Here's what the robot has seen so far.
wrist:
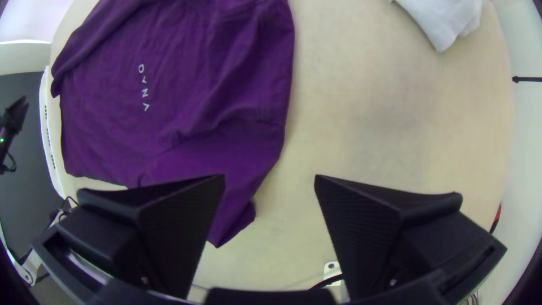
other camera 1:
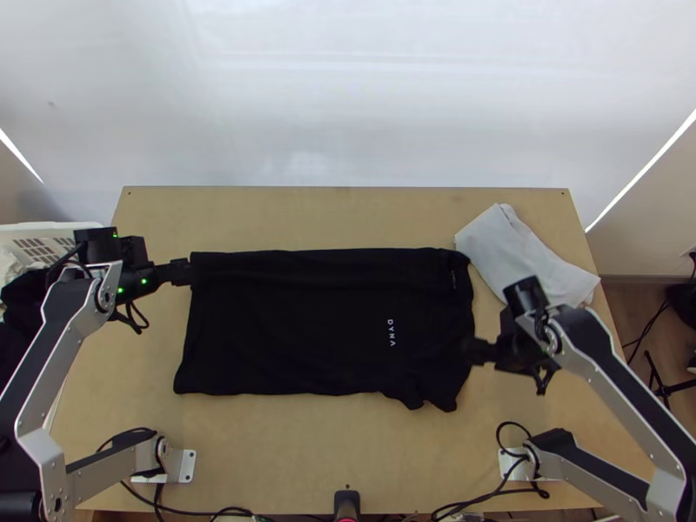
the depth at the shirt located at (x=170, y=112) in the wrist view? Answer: Relative to the camera, the shirt located at (x=170, y=112) in the wrist view sits at a depth of 197 mm.
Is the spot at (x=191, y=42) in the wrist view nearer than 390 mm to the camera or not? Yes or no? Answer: Yes
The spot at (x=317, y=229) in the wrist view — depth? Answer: The spot at (x=317, y=229) in the wrist view is at a depth of 184 mm.
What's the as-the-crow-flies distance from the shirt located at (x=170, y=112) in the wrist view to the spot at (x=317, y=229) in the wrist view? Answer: The Euclidean distance from the shirt located at (x=170, y=112) in the wrist view to the spot at (x=317, y=229) in the wrist view measures 207 mm.
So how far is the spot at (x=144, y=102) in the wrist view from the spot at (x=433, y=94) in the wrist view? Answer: The estimated distance from the spot at (x=433, y=94) in the wrist view to the spot at (x=144, y=102) in the wrist view is 324 mm.
